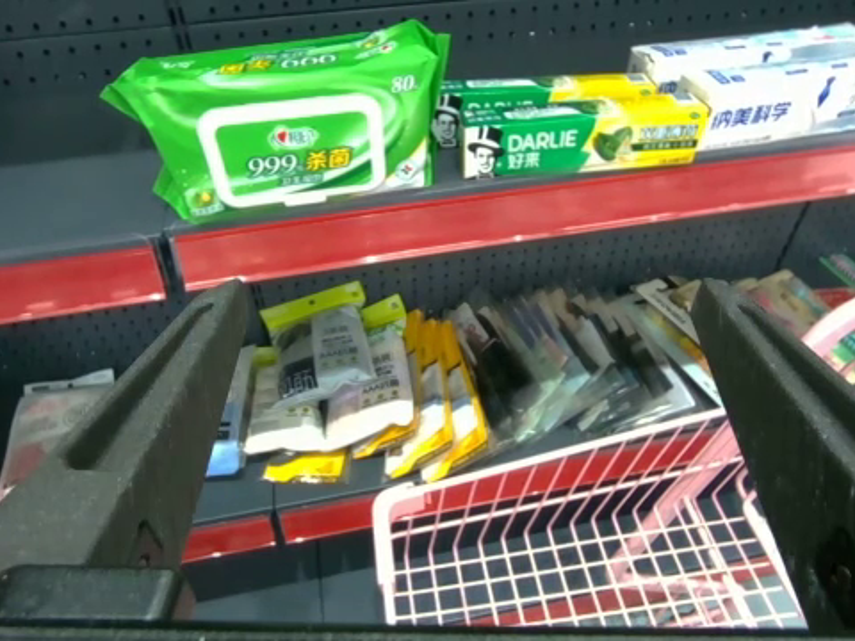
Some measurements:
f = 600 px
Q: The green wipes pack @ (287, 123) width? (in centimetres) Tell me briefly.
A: Edge to edge, the green wipes pack @ (287, 123) spans 10.5 cm.
